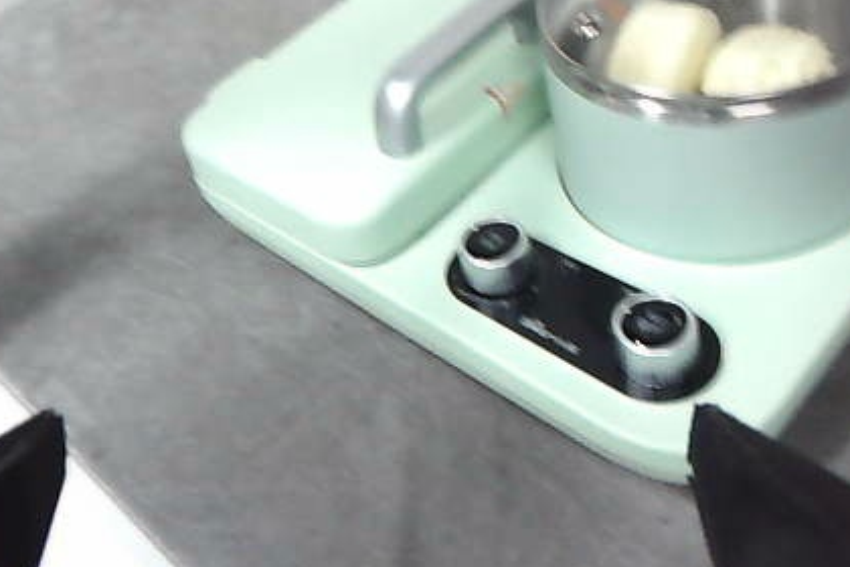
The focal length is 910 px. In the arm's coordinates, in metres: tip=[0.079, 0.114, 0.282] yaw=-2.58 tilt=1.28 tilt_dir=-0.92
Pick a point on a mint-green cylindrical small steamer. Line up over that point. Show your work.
Mint-green cylindrical small steamer: pixel (749, 165)
Where the gripper would land: below the picture
Error right in the picture ≈ 0.113 m
Error up in the picture ≈ 0.222 m
Picture right, in the arm's axes = (cos(yaw), sin(yaw)) = (cos(-2.58), sin(-2.58)) = (-0.846, -0.533)
Picture up, in the arm's axes = (-sin(yaw), cos(yaw)) = (0.533, -0.846)
Move = error right · picture right + error up · picture up = 0.113 · (-0.846, -0.533) + 0.222 · (0.533, -0.846) = (0.023, -0.248) m
New position = tip + move = (0.079, 0.114) + (0.023, -0.248) = (0.102, -0.134) m
Length of the move = √(0.023² + (-0.248)²) = 0.249 m
Lined up already (within 0.02 m)? 0.249 ≥ 0.02, so no
